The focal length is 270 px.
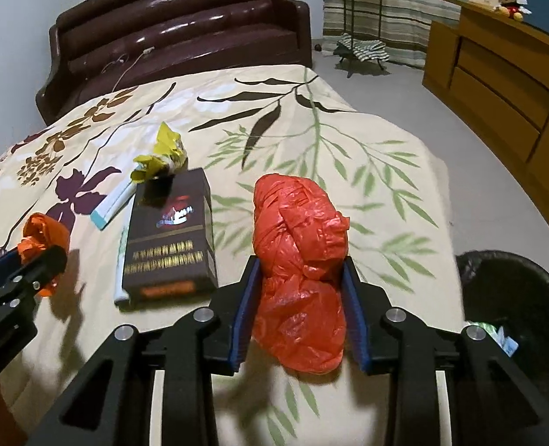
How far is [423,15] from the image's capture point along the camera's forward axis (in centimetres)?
128.9

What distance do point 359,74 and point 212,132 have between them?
180.8 cm

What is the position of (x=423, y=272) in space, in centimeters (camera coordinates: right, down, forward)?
(8.4, 3.0, 13.6)

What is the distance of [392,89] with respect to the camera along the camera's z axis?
1468mm

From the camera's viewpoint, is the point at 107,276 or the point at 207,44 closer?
the point at 107,276

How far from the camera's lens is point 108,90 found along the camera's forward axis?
48.97 inches

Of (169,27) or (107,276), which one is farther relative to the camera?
(169,27)

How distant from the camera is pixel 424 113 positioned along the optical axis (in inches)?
49.77

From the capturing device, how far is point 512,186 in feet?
2.820

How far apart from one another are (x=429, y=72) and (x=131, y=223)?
185.4 cm

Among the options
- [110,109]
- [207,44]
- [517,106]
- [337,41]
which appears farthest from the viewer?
[337,41]

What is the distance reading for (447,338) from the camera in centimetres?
6.7

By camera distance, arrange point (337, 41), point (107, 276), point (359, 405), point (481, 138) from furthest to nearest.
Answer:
point (337, 41), point (481, 138), point (107, 276), point (359, 405)

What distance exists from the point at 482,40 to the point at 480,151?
0.576 meters

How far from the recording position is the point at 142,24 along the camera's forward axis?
4.661 feet

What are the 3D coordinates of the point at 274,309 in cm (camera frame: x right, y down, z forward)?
(0.0, 3.5, 10.4)

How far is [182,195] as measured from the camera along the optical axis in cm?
17.2

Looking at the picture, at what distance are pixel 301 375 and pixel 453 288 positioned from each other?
98 mm

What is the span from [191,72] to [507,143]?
1.750 m

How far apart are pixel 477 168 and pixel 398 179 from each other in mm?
1148

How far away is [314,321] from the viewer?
102mm

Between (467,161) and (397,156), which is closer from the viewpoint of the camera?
(397,156)

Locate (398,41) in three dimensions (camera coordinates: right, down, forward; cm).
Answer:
(91.4, -135.9, 154.4)
